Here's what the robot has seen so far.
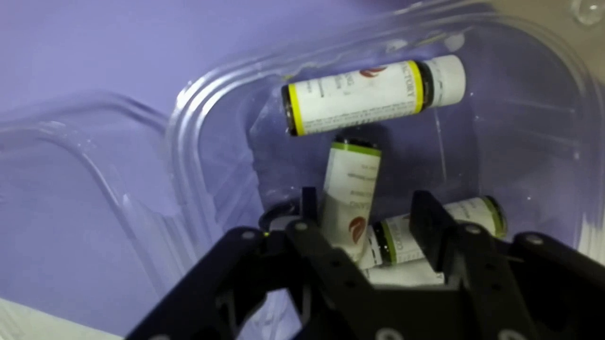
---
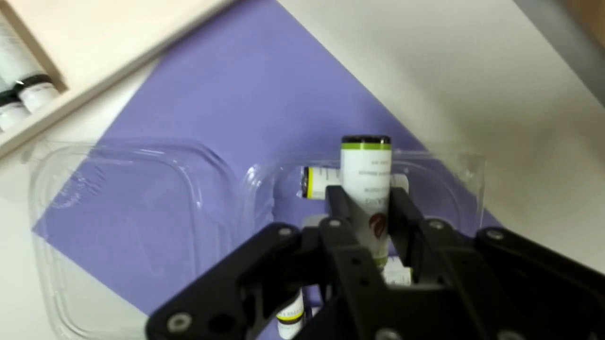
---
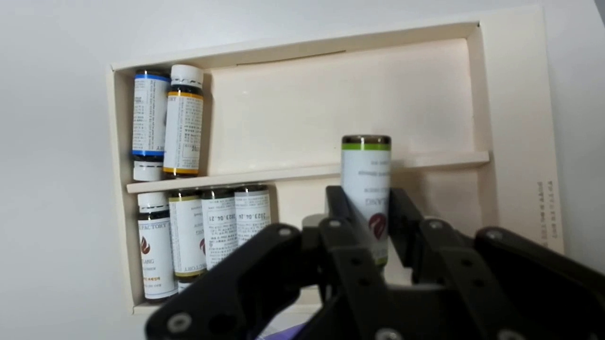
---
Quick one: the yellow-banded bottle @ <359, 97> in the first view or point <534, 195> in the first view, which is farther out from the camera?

point <534, 195> in the first view

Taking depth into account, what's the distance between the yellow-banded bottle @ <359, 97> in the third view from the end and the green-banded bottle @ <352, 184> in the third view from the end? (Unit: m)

about 0.038 metres

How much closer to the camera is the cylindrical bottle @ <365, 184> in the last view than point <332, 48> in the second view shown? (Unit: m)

0.094 metres

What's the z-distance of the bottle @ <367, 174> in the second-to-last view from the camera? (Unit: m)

about 0.158 metres

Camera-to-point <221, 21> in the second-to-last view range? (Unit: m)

about 0.246 metres

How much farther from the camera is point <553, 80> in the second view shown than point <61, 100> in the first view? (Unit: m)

0.102 metres

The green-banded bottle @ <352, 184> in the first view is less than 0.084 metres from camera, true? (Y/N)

N

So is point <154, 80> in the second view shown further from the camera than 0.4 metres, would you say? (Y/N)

N

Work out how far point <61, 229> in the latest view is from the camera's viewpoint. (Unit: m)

about 0.279 metres

